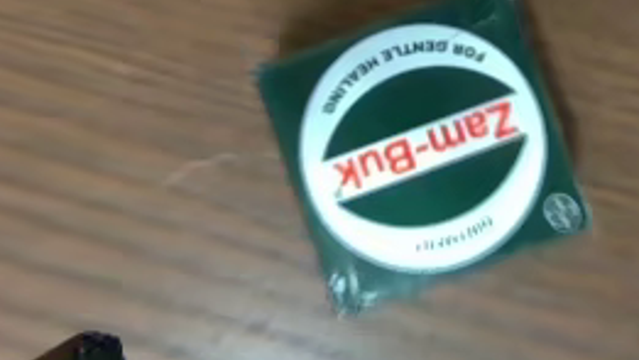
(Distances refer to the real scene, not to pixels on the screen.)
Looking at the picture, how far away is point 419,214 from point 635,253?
6.6cm

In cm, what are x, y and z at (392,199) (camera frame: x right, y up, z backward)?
(1.7, -0.4, -18.3)

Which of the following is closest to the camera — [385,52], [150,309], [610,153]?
[385,52]

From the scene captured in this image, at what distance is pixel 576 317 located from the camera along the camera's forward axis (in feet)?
0.686

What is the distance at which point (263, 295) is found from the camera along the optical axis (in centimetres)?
22.0

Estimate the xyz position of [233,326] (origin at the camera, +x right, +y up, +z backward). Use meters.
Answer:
(-0.021, -0.038, -0.221)

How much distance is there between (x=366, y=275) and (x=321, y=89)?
4.4 cm

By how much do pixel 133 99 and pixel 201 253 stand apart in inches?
1.76

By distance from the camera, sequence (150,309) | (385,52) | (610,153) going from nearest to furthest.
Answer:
(385,52) < (610,153) < (150,309)

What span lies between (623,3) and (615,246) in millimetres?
65

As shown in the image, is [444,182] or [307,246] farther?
[307,246]

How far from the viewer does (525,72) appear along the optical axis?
0.583ft

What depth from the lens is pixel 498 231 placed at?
183 millimetres

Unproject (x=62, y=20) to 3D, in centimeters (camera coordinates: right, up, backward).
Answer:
(-6.7, 4.3, -22.0)

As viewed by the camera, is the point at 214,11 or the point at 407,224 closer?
the point at 407,224

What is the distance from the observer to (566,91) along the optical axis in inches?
8.02

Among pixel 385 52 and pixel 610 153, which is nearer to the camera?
pixel 385 52

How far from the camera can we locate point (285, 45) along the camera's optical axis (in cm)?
21.2

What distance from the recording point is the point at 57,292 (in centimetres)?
22.7

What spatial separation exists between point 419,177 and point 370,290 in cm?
2.9

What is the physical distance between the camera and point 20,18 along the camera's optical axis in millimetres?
221

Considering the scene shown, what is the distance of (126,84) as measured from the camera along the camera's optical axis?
0.219m

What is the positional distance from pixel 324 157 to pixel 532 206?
0.161 feet
